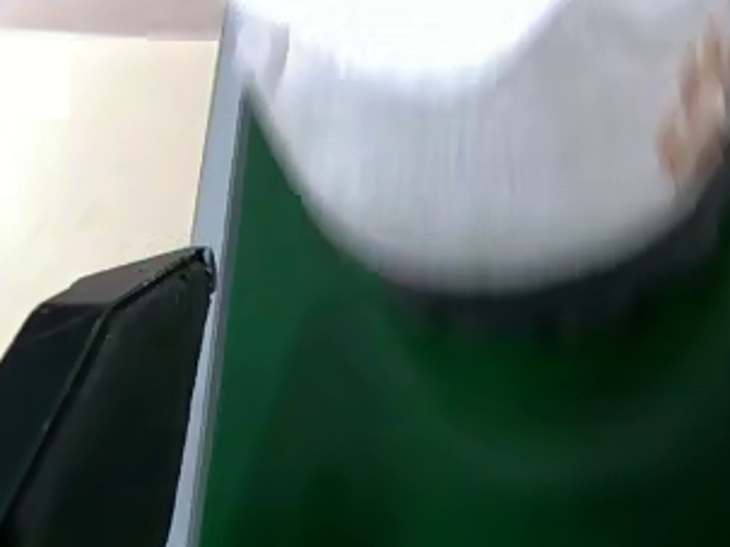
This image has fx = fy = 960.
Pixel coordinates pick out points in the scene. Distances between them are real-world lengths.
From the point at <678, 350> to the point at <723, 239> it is 16 mm.
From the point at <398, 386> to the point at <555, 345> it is 20 mm.
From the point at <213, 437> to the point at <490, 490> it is 36 mm.
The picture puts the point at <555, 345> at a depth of 114 mm.
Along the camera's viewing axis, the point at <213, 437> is 122 mm out.
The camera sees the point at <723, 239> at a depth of 113 mm.
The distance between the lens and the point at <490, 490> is 108 mm.
